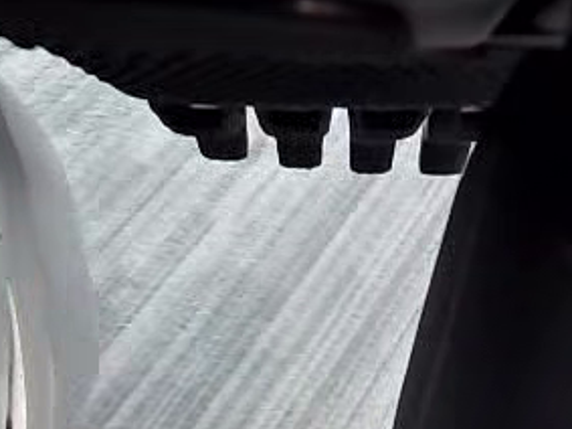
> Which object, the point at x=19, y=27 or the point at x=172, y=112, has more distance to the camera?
the point at x=172, y=112
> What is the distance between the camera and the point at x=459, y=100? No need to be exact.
roughly 3 inches
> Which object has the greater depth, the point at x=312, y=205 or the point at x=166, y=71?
the point at x=312, y=205
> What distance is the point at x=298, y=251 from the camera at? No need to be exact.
roughly 24 inches
